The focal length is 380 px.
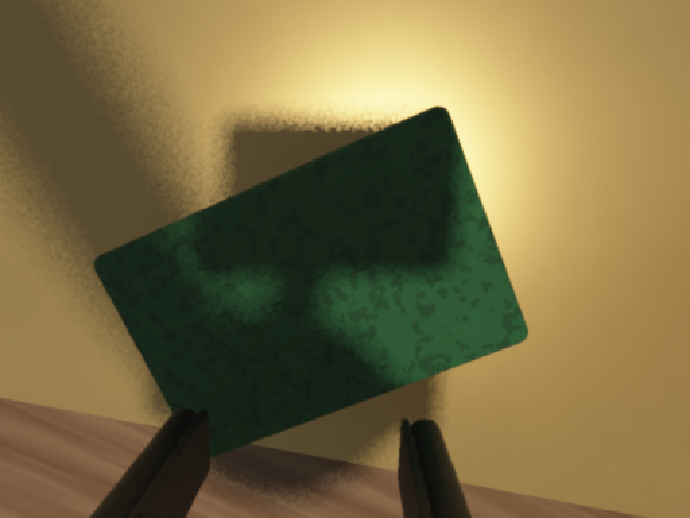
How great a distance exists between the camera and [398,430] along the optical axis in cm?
13.4

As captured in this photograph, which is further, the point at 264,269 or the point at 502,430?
the point at 502,430

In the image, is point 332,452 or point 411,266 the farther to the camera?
point 332,452

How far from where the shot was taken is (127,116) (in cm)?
11.8

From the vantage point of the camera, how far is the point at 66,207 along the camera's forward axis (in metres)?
0.124

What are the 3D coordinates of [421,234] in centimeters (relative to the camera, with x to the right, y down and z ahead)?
(1.9, -0.6, 9.5)

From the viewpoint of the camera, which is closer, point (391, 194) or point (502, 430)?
point (391, 194)

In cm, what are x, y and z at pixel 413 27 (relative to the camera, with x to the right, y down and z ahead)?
(2.0, -6.7, 11.1)

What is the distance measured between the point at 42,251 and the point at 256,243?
0.083m

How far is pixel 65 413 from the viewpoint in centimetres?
13.8

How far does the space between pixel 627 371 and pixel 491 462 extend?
0.181 ft

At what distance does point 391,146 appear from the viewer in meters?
0.092

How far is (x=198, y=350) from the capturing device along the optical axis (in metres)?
0.103

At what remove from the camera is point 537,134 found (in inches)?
4.53

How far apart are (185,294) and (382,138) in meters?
0.064

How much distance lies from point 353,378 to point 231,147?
78mm

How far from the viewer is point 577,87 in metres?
0.112
